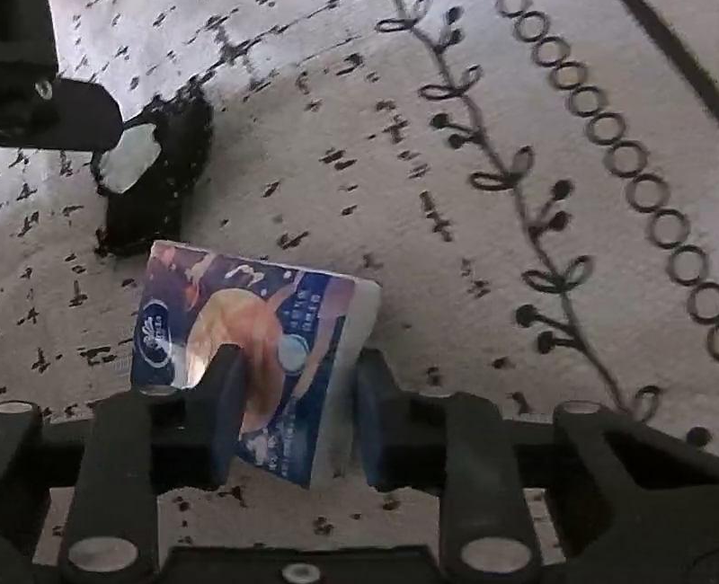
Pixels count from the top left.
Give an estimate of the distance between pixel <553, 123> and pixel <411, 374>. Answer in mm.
About 77 millimeters.

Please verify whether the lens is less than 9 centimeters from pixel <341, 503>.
no

